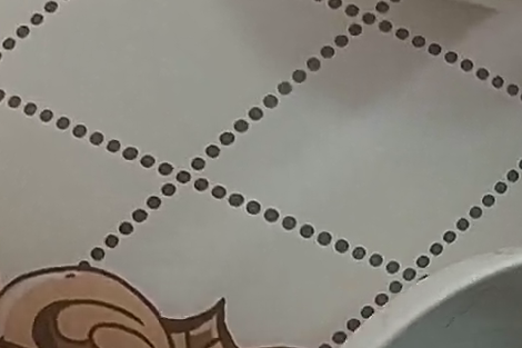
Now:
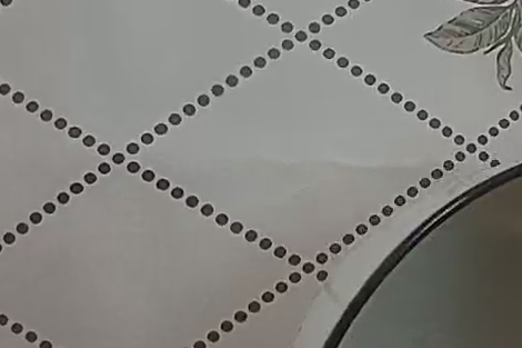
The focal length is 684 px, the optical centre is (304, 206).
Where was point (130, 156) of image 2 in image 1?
out of view
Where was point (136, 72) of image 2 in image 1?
out of view
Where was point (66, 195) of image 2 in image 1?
out of view
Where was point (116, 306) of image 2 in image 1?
out of view
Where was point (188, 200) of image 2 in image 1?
out of view
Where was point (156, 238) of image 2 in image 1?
out of view
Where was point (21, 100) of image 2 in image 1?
out of view
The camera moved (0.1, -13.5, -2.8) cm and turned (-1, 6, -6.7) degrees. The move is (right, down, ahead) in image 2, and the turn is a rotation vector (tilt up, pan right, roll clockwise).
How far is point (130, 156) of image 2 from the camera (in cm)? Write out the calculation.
Match in image 1: out of view, so can't triangulate
Depth ~ 18.4 cm
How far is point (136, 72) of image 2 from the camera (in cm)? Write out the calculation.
Match in image 1: out of view, so can't triangulate
Depth ~ 18.3 cm
